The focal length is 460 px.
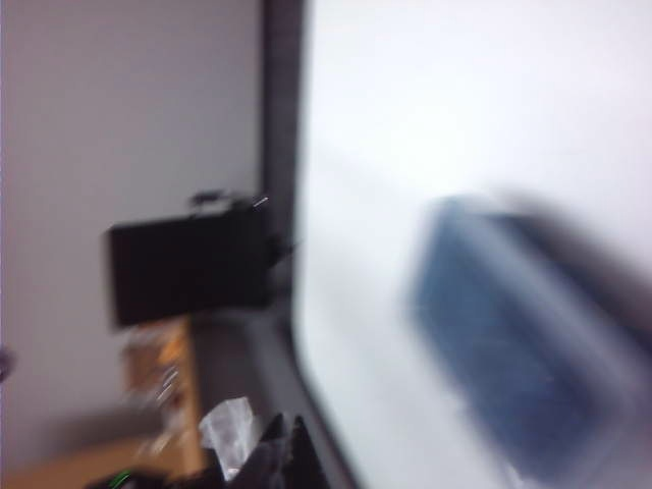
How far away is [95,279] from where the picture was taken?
2.760 meters

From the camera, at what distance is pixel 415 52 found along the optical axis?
274mm

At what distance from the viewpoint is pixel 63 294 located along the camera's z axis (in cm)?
272.3

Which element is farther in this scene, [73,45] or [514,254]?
[73,45]

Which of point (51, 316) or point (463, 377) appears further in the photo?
point (51, 316)

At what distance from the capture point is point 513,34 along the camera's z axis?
203 millimetres

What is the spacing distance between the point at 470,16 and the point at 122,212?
2.848 meters

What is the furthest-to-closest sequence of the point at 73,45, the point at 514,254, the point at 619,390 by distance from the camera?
the point at 73,45 > the point at 514,254 > the point at 619,390

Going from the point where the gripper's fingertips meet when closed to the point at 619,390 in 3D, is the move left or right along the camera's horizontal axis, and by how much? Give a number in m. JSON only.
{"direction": "right", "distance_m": 0.095}

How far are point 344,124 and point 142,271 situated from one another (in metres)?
1.722

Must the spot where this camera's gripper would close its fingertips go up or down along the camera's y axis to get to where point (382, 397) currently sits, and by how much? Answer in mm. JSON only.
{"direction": "down", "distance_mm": 77}

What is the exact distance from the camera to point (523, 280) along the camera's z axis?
0.167m

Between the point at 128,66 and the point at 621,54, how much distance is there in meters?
2.773

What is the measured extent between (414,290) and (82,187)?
9.343 feet

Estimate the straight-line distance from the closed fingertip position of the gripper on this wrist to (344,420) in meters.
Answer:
0.345

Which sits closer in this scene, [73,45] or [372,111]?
[372,111]

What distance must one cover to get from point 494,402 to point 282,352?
2.331 meters

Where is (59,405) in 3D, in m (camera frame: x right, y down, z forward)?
(-1.664, 0.996, 2.843)

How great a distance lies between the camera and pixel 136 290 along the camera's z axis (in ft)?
6.271

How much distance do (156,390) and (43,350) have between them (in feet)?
2.667

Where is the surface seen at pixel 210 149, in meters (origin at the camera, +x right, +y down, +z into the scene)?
(-0.746, -0.577, 2.851)

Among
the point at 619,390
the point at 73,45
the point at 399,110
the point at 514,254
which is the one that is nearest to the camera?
the point at 619,390

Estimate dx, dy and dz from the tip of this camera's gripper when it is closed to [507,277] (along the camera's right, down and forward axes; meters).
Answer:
(0.075, -0.024, 0.078)

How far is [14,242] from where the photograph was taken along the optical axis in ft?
8.486

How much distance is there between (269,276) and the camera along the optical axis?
6.794 feet

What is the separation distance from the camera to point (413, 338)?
0.966ft

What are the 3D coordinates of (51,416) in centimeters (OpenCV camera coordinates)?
(-171.5, 105.9, 284.3)
